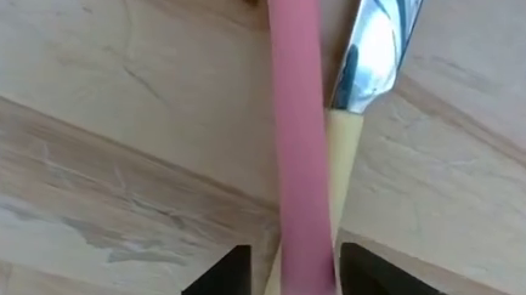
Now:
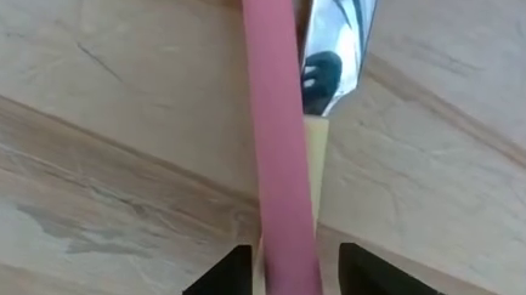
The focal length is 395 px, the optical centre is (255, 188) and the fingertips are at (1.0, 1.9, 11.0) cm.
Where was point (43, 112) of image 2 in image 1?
[89, 131]
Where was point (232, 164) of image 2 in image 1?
[265, 177]
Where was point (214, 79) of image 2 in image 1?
[250, 98]
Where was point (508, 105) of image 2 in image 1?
out of view
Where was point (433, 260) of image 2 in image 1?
[449, 263]
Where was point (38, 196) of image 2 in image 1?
[82, 209]
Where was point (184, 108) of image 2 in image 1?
[219, 126]
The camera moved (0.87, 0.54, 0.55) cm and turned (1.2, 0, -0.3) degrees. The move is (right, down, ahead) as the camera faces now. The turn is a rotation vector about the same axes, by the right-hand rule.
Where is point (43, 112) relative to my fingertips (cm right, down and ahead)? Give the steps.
In image 1: (89, 131)
Lens distortion: small
Corrected for the turn = (89, 131) rotated by (-1.2, 0, 0.3) degrees = (90, 139)
Shift in x = 90 - 43 = 47 px
Pixels from centre = 90 - 255 = -165 px
Depth = (focal length * move right - pixels from centre * move ahead) / shift = (395 * 0.87 - (-165) * 0.55) / 47 = (343.65 - (-90.75)) / 47 = 434.4 / 47 = 9.2 cm
Right of the camera = (x - centre x) * depth / focal length = (43 - 255) * 9.2 / 395 = -4.9 cm
Down from the camera = (y - centre y) * depth / focal length = (112 - 188) * 9.2 / 395 = -1.8 cm
From the fingertips = (right, down, depth) - fingertips = (-4.9, -1.8, 9.2) - (1.0, 1.9, 11.0) = (-5.9, -3.7, -1.8) cm
Between the fingers? no
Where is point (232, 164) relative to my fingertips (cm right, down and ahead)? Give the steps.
In image 1: (265, 177)
Lens distortion: small
Corrected for the turn = (265, 177) rotated by (-1.2, 0, 0.3) degrees = (265, 185)
Shift in x = 265 - 232 = 33 px
Pixels from centre = 265 - 255 = 10 px
Depth = (focal length * move right - pixels from centre * move ahead) / shift = (395 * 0.87 - 10 * 0.55) / 33 = (343.65 - 5.5) / 33 = 338.15 / 33 = 10.2 cm
Right of the camera = (x - centre x) * depth / focal length = (232 - 255) * 10.2 / 395 = -0.6 cm
Down from the camera = (y - centre y) * depth / focal length = (164 - 188) * 10.2 / 395 = -0.6 cm
From the fingertips = (right, down, depth) - fingertips = (-0.6, -0.6, 10.2) - (1.0, 1.9, 11.0) = (-1.6, -2.5, -0.8) cm
Between the fingers? no
